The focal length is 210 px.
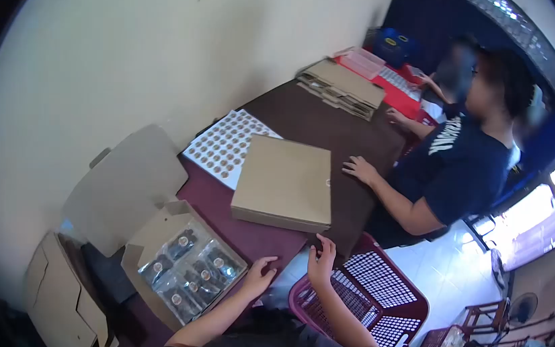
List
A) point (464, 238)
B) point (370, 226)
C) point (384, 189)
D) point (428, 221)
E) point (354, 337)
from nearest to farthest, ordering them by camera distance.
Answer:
1. point (354, 337)
2. point (428, 221)
3. point (384, 189)
4. point (370, 226)
5. point (464, 238)

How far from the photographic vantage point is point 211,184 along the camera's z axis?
2.477 feet

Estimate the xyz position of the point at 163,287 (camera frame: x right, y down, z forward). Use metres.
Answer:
(-0.372, 0.359, 0.512)

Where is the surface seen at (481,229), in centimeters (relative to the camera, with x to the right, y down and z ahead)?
(246.7, 67.1, 149.3)

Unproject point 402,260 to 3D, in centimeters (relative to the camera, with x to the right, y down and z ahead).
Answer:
(112.9, 79.2, 149.3)

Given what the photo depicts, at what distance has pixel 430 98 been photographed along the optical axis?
4.566 ft

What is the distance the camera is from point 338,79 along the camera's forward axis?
1.11 metres

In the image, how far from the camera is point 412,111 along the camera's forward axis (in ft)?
4.23

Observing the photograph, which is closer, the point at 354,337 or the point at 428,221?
the point at 354,337

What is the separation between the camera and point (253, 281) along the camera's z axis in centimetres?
44.8

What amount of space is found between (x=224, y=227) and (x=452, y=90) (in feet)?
6.86

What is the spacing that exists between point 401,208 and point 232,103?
880mm

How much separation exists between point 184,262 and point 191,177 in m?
0.34

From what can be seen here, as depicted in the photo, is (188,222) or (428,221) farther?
(188,222)

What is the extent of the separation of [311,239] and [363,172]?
319mm

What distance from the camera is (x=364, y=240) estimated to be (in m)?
0.72

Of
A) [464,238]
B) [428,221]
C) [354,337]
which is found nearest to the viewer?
[354,337]

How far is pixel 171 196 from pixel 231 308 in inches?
20.32

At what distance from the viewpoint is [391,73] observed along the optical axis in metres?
1.61

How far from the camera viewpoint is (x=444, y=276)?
1328 millimetres

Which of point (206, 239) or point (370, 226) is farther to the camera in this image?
point (370, 226)

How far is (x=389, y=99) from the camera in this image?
4.102 feet

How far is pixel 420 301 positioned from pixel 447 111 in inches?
63.18
